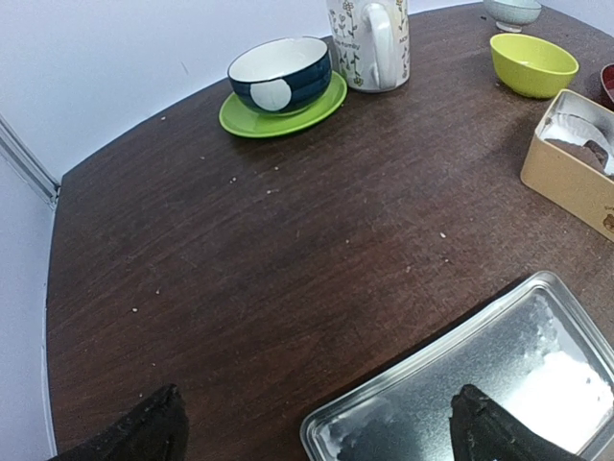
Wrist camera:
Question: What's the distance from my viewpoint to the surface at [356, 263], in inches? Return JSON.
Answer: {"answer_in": 8.9}

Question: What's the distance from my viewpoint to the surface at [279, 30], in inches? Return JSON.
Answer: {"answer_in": 18.2}

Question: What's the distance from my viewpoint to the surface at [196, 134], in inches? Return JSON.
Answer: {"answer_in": 14.5}

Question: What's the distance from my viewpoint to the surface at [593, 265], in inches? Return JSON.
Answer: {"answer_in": 7.2}

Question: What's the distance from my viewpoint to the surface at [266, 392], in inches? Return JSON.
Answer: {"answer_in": 7.3}

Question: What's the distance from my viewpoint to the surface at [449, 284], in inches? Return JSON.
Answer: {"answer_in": 8.0}

